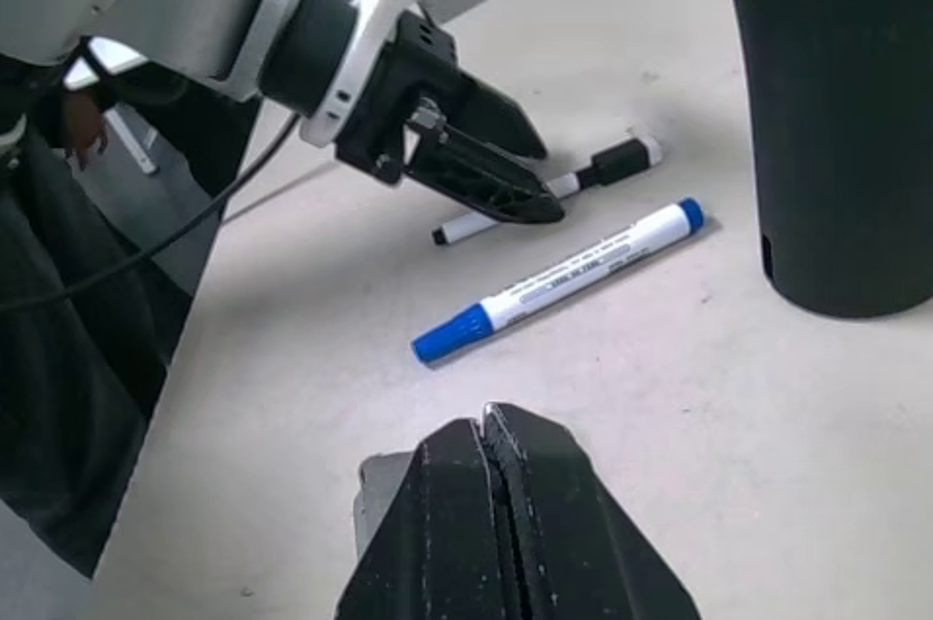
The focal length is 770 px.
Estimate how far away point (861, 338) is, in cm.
23.9
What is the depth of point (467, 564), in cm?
6.7
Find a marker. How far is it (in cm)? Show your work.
Location: (674, 223)
Edge pixels: (417, 352), (701, 210)
Size in the image = √((701 - 417)² + (352 - 210)²) = 318 px
Physical size ≈ 12.1 cm
Depth = focal length × physical size / size in the image = 770 × 12.1 / 318 = 29.3 cm
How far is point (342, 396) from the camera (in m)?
0.296
